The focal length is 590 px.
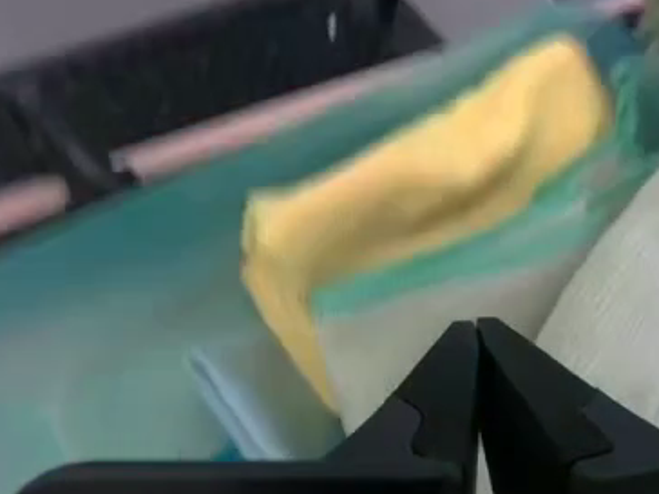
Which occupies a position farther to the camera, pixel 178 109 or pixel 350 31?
pixel 350 31

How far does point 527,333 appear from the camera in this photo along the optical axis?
154 millimetres

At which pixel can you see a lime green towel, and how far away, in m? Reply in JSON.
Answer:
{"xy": [397, 346], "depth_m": 0.160}

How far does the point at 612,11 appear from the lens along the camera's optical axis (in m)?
0.222

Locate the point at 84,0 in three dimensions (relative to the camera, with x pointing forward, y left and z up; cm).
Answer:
(147.7, 57.2, 58.3)

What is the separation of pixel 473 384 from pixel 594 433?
0.74 inches

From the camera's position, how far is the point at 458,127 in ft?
0.697

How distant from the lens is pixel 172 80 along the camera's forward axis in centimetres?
61.3

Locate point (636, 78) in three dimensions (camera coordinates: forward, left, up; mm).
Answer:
(205, -115, 63)

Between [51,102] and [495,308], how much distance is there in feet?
1.825

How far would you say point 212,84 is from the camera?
61.3 cm

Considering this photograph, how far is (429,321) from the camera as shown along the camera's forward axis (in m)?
0.160

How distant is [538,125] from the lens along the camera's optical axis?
8.37 inches

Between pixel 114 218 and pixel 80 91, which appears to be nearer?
pixel 114 218

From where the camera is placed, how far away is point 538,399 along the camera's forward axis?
0.069 m

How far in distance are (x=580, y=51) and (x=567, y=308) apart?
0.123 m

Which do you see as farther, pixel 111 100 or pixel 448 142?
pixel 111 100

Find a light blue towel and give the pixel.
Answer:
[248, 404]

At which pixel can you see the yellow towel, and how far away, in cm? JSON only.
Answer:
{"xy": [431, 165], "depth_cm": 19.7}
